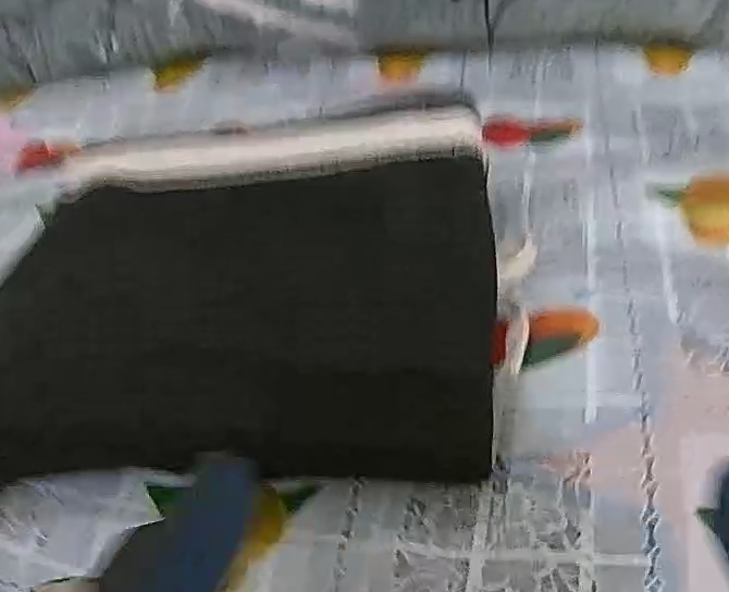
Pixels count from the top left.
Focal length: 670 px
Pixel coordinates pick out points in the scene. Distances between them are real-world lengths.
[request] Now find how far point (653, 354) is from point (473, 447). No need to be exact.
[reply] Around 11 centimeters
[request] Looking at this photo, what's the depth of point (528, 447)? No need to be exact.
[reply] Around 27 centimeters
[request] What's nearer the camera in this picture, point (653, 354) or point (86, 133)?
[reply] Point (653, 354)
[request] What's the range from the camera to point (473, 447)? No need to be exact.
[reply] Around 26 centimeters
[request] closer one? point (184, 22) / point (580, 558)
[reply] Point (580, 558)
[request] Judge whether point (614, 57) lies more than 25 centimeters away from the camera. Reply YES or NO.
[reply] YES
